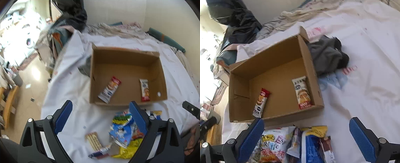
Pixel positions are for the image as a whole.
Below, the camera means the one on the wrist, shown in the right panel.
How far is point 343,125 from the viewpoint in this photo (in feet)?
0.709

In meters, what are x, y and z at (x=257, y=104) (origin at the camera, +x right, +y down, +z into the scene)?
(-0.149, 0.077, 0.350)

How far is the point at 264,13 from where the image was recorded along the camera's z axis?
1400mm

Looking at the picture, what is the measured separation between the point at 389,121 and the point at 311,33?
53.3 cm

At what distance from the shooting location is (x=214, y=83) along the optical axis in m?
2.216

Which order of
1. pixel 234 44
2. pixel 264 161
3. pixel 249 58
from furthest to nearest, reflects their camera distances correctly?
1. pixel 234 44
2. pixel 249 58
3. pixel 264 161

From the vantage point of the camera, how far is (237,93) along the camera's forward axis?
13.38 inches

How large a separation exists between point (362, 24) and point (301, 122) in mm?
522

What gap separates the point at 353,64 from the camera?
0.307 meters

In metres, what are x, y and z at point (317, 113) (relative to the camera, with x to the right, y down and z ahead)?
(0.045, 0.082, 0.272)

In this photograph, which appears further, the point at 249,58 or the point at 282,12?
the point at 282,12

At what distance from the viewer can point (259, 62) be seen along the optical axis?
33.0 cm

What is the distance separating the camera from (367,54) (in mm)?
294

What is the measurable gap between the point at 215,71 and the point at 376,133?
1.181 meters

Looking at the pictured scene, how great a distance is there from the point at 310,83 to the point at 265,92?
0.198 meters

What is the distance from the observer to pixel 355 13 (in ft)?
1.680

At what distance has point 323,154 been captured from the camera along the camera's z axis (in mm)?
175

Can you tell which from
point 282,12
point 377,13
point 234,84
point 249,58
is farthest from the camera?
point 282,12

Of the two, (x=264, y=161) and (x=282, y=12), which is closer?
(x=264, y=161)

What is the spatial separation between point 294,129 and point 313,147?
0.064 m

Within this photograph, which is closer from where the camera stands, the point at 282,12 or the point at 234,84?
the point at 234,84

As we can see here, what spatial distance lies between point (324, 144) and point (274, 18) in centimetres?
148.4

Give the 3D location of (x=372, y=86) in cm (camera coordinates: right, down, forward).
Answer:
(18.9, 1.1, 23.8)
